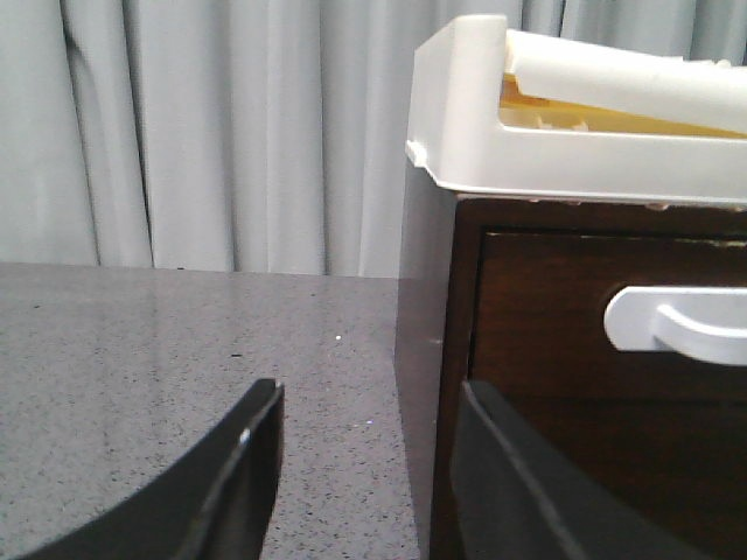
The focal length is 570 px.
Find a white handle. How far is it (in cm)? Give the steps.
Location: (677, 321)
Edges: (675, 287), (675, 351)
Size in pixels = 351 - 287 = 64 px
Physical size ≈ 2.8 cm
Depth = focal length * physical size / size in pixels = 570 * 2.8 / 64 = 24.9 cm
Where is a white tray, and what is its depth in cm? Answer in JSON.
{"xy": [584, 116], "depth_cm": 24.9}
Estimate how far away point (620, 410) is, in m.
0.272
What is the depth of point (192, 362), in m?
0.562
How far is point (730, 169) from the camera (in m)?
0.248
